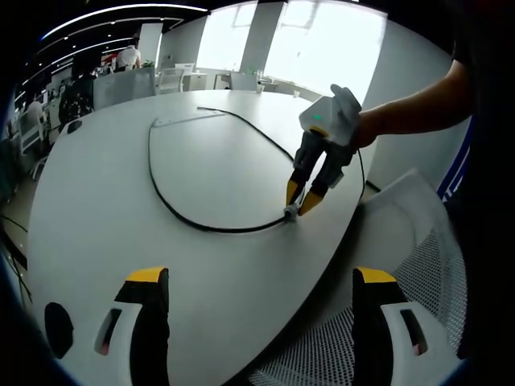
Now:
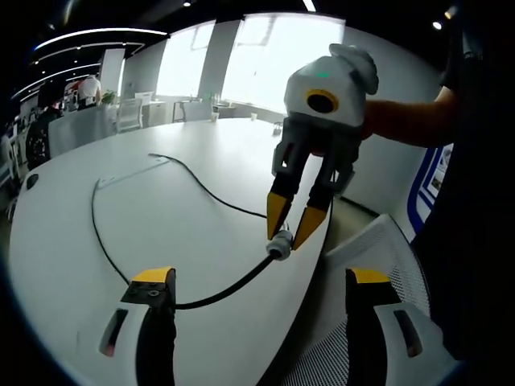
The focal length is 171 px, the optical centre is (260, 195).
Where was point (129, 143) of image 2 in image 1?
[180, 100]
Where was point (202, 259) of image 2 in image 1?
[260, 181]
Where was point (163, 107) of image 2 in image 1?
[204, 79]
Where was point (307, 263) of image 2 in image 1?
[348, 205]
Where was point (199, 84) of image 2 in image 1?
[241, 60]
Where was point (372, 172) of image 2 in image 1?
[404, 166]
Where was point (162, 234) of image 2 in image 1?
[223, 160]
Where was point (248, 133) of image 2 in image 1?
[292, 106]
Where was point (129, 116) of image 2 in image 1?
[169, 84]
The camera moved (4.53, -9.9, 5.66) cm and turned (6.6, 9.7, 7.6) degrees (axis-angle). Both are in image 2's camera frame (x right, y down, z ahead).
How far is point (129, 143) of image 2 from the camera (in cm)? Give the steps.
In image 1: (180, 100)
Lens distortion: too large to triangulate
Depth by eye ≈ 64.9 cm
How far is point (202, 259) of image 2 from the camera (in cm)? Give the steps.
In image 1: (260, 181)
Lens distortion: too large to triangulate
Depth by eye ≈ 28.0 cm
